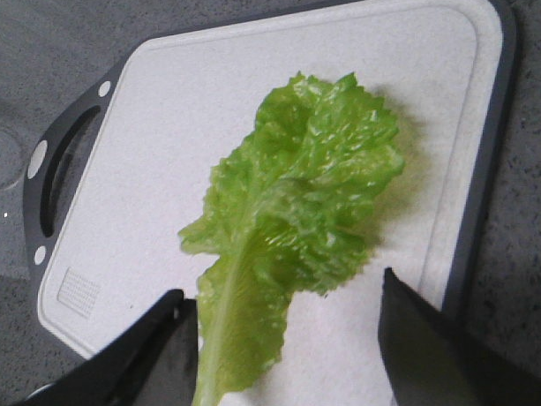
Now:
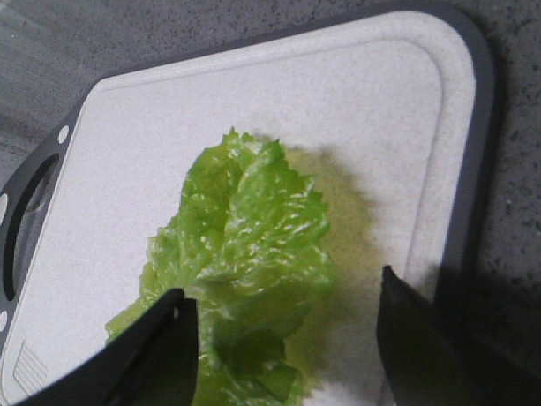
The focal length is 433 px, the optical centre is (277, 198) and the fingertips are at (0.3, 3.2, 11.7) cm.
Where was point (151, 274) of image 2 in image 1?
[215, 195]
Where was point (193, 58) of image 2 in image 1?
[250, 21]
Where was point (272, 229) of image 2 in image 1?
[345, 140]
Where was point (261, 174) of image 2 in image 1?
[339, 97]
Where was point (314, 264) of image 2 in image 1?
[384, 158]
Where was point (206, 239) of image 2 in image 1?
[278, 157]
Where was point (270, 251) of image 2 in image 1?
[344, 155]
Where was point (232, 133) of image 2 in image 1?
[299, 76]
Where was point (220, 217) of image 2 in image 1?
[288, 141]
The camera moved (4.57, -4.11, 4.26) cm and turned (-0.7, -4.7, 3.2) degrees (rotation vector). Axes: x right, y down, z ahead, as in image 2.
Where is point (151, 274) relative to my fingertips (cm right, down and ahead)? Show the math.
In image 1: (215, 195)
Lens distortion: small
With the camera's turn undone = (215, 195) rotated by (0.7, 4.7, -3.2) degrees = (251, 192)
Parallax in x = 251 − 151 = 100 px
Pixels from centre = 251 − 277 = -26 px
Depth = (focal length × move right − pixels from centre × move ahead) ÷ parallax = (433 × 4.57 − (-26) × 4.26) ÷ 100 = (1978.81 − (-110.76)) ÷ 100 = 2089.57 ÷ 100 = 20.9 cm
Right of the camera = (x − centre x) × depth ÷ focal length = (151 − 277) × 20.9 ÷ 433 = -6.1 cm
Down from the camera = (y − centre y) × depth ÷ focal length = (274 − 198) × 20.9 ÷ 433 = 3.7 cm
Offset = (right, down, depth) − fingertips = (-6.1, 3.7, 20.9) − (0.3, 3.2, 11.7) = (-6.4, 0.5, 9.2) cm
Is that point where the fingertips would close? no
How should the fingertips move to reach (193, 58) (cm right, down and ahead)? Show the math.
In image 1: (250, 21)
Lens distortion: small
With the camera's turn undone = (250, 21) rotated by (0.7, 4.7, -3.2) degrees = (275, 16)
Parallax in x = 275 − 193 = 82 px
Pixels from centre = 275 − 277 = -2 px
Depth = (focal length × move right − pixels from centre × move ahead) ÷ parallax = (433 × 4.57 − (-2) × 4.26) ÷ 82 = (1978.81 − (-8.52)) ÷ 82 = 1987.33 ÷ 82 = 24.2 cm
Right of the camera = (x − centre x) × depth ÷ focal length = (193 − 277) × 24.2 ÷ 433 = -4.7 cm
Down from the camera = (y − centre y) × depth ÷ focal length = (58 − 198) × 24.2 ÷ 433 = -7.8 cm
Offset = (right, down, depth) − fingertips = (-4.7, -7.8, 24.2) − (0.3, 3.2, 11.7) = (-5.0, -11.0, 12.5) cm
Is that point where the fingertips would close? no
